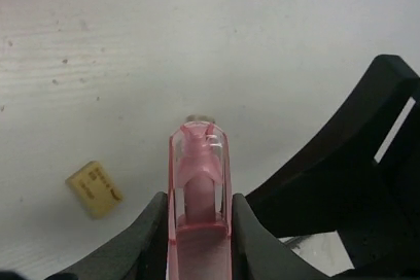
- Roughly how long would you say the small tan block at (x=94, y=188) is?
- Roughly 3.3 cm.
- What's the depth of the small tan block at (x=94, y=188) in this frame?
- About 25.8 cm from the camera.
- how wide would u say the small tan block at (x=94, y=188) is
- 2.4 cm
